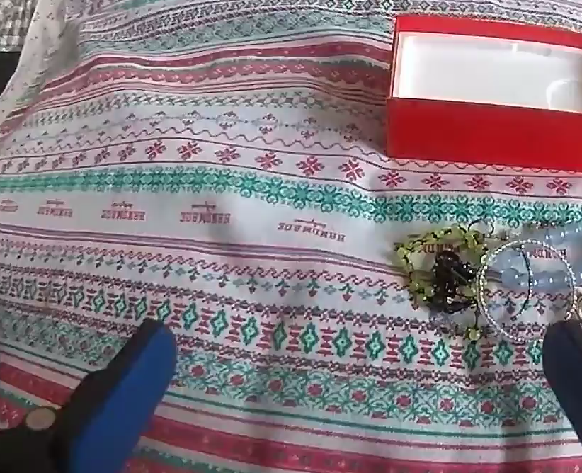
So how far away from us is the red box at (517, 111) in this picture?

222 millimeters

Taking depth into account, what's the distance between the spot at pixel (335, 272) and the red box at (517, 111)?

143 millimeters

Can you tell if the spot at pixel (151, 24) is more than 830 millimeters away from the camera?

No

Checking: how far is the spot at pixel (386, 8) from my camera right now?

351 millimeters

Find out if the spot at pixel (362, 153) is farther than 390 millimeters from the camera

No

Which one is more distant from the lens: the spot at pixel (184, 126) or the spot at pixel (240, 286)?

The spot at pixel (184, 126)

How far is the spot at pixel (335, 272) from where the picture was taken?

244 millimeters

